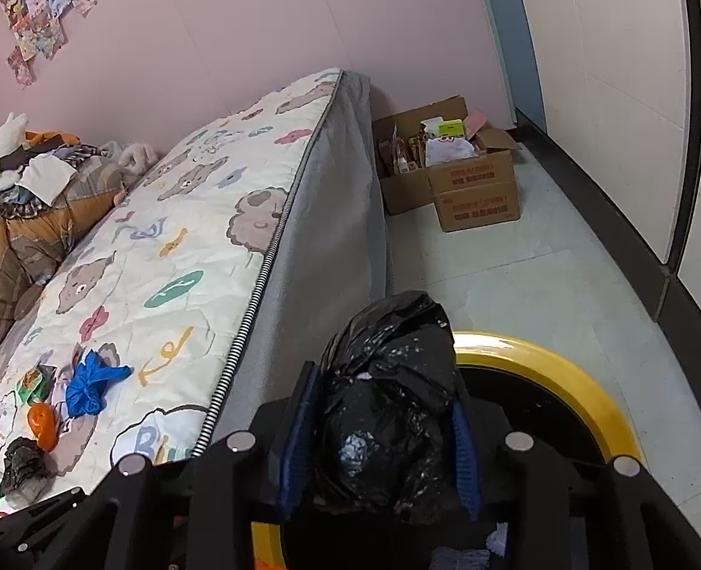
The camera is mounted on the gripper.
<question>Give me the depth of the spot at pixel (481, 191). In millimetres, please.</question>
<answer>1121</answer>
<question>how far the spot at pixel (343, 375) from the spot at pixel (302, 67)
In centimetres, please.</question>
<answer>160.3</answer>
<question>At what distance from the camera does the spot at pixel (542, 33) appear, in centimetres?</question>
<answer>80.0</answer>
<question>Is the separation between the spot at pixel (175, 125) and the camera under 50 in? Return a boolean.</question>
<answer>False</answer>
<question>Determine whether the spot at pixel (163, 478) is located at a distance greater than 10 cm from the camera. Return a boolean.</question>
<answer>False</answer>
